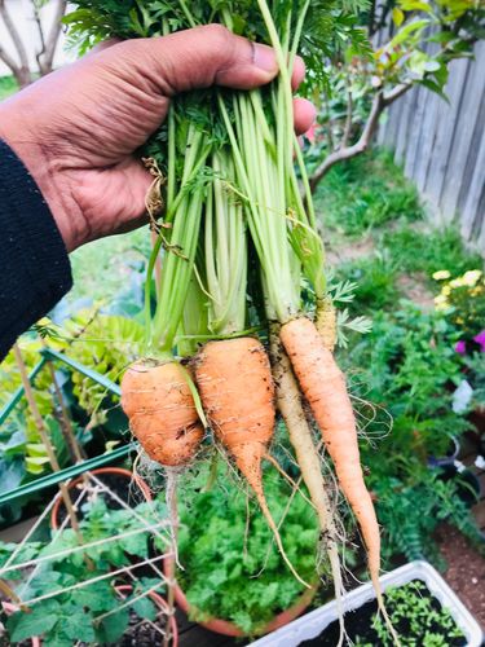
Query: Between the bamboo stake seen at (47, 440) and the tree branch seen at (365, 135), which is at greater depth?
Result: tree branch
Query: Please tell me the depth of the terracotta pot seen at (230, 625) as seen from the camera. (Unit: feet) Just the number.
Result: 6.3
